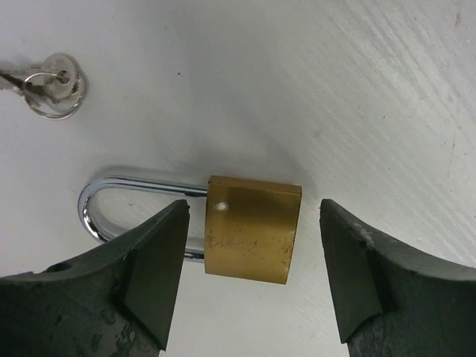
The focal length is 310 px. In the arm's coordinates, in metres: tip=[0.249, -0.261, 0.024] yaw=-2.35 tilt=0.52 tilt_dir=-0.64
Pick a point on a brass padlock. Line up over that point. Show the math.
Brass padlock: at (251, 214)
Going straight down, the gripper lands at: (252, 206)
Gap right in the image ~ 0.000 m
Gap up in the image ~ -0.003 m
Image right, in the arm's axes = (cos(yaw), sin(yaw)) = (cos(-2.35), sin(-2.35)) = (-0.703, -0.711)
Image up, in the arm's axes = (-sin(yaw), cos(yaw)) = (0.711, -0.703)
Move = gap right * image right + gap up * image up = 0.000 * (-0.703, -0.711) + (-0.003) * (0.711, -0.703) = (-0.002, 0.002) m
New position = tip + move = (0.249, -0.261) + (-0.002, 0.002) = (0.247, -0.259) m
Distance to move = sqrt((-0.002)**2 + 0.002**2) = 0.003 m
Lined up before moving (within 0.02 m)? 0.003 < 0.02, so yes
